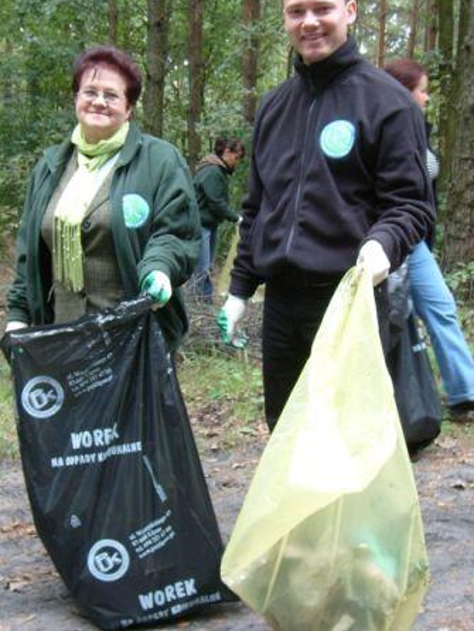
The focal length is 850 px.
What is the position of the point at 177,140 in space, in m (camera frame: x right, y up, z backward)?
(-1.00, 2.96, -14.41)

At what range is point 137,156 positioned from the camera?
2790 millimetres

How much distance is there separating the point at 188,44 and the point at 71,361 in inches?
434

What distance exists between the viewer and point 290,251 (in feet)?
8.21

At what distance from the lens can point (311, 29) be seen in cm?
243

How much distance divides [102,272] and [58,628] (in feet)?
3.71

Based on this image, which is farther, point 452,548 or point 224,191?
point 224,191

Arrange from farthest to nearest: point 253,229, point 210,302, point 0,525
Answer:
point 210,302 → point 0,525 → point 253,229

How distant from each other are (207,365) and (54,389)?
12.3ft

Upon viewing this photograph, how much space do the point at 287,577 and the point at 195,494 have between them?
0.67 m

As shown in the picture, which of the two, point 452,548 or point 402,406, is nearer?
point 452,548

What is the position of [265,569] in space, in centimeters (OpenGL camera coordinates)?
(7, -62, -207)

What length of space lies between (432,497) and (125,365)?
1.75 meters

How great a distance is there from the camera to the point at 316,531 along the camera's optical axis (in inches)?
79.6

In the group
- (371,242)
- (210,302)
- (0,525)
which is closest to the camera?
(371,242)

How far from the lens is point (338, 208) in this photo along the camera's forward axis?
2438 millimetres

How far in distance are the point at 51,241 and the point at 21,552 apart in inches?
52.8

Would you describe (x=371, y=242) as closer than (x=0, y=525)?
Yes

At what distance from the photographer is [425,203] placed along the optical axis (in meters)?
2.46

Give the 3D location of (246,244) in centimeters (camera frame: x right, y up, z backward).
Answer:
(3, 24, -282)

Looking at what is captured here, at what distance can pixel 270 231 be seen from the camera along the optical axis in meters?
2.59

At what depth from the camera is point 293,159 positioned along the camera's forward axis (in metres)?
2.54
